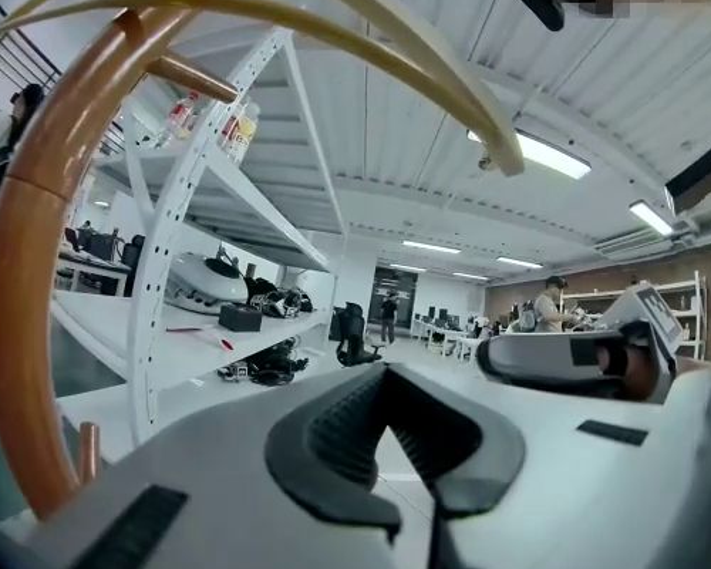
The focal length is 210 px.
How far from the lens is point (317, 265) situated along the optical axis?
1525 mm

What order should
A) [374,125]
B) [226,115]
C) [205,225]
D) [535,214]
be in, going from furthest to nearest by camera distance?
1. [535,214]
2. [374,125]
3. [205,225]
4. [226,115]

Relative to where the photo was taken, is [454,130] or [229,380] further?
[454,130]

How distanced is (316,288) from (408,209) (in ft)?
10.188

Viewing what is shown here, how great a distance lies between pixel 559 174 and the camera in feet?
5.263

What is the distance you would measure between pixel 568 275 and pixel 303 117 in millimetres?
5990

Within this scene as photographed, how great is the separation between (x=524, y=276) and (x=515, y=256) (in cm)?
56.4

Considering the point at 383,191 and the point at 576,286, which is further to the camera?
the point at 576,286

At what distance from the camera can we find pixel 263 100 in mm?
608

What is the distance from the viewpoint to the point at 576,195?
1.791 m

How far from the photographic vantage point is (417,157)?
85.27 inches

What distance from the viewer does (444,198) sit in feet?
9.512

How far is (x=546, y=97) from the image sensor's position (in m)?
0.846

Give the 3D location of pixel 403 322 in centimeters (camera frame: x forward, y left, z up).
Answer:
(494.1, -110.6, -90.2)

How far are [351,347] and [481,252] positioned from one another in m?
3.545

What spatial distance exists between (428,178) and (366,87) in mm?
1518

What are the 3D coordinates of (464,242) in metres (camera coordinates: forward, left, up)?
(4.302, -2.406, 0.916)

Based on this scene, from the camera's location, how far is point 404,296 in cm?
496.6

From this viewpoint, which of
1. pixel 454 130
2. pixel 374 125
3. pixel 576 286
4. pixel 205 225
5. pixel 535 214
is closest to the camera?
pixel 205 225

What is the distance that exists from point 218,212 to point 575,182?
133.49 inches

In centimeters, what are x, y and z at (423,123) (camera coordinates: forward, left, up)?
(162.2, -60.2, 152.3)

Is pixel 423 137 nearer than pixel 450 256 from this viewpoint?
Yes

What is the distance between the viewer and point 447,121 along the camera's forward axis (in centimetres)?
152.0
